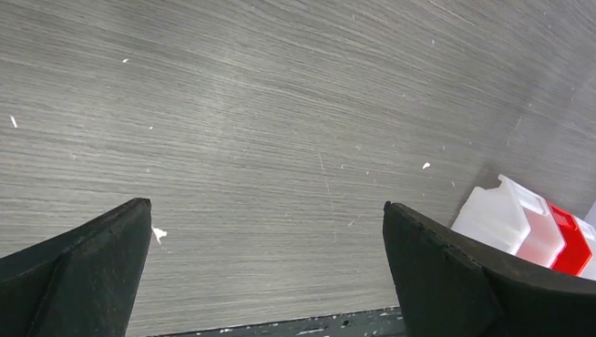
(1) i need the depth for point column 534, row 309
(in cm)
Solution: 6.6
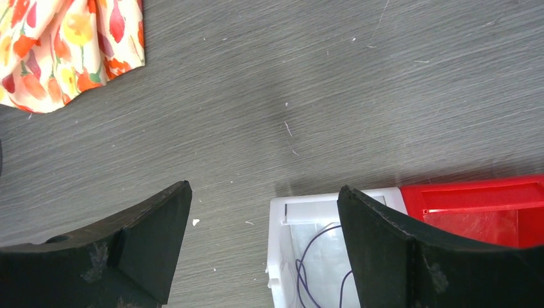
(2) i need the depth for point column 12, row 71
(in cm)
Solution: 28.1
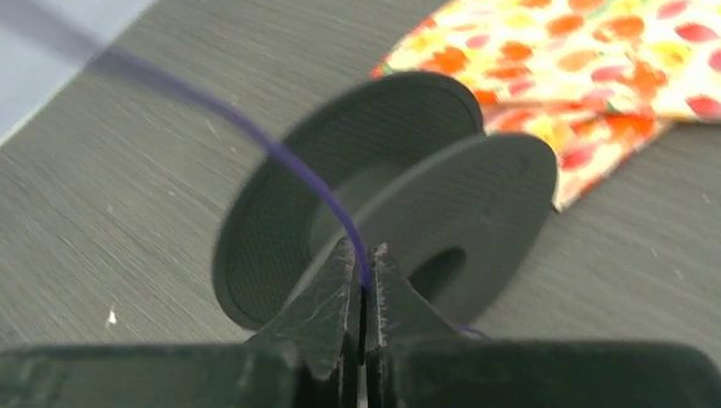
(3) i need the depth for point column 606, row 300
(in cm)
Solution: 36.4
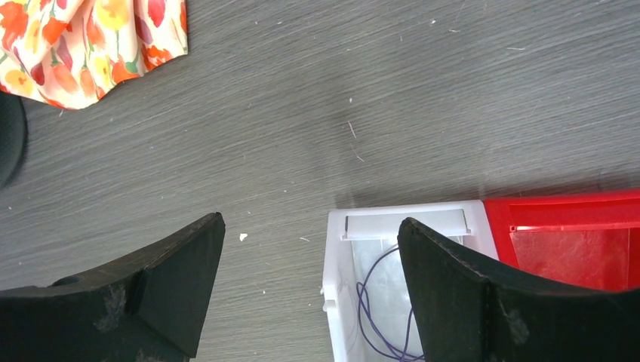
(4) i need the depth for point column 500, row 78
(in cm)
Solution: 25.3
